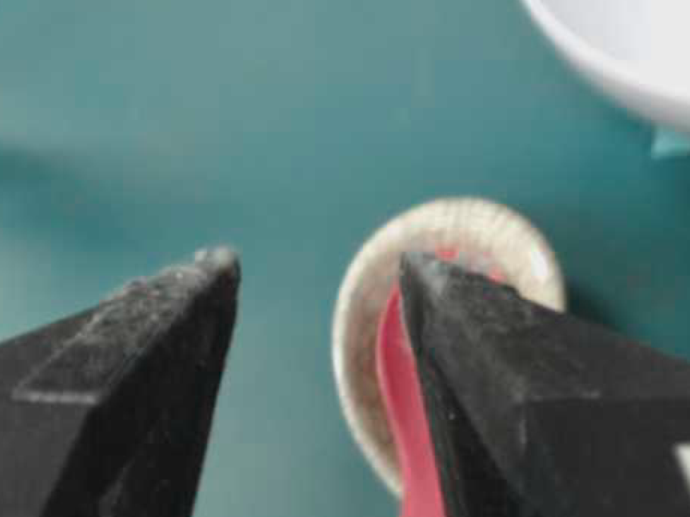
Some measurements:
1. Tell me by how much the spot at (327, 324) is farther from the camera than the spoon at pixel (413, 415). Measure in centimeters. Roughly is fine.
5
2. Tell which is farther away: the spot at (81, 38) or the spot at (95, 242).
spot at (81, 38)
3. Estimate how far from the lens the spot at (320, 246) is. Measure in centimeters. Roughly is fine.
32
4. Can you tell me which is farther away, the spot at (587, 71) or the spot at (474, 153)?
spot at (474, 153)
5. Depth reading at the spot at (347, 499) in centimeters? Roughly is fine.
27
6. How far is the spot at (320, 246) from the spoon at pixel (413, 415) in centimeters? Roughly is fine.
9
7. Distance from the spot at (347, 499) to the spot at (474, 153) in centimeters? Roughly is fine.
12
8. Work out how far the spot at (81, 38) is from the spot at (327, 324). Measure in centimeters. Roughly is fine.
19
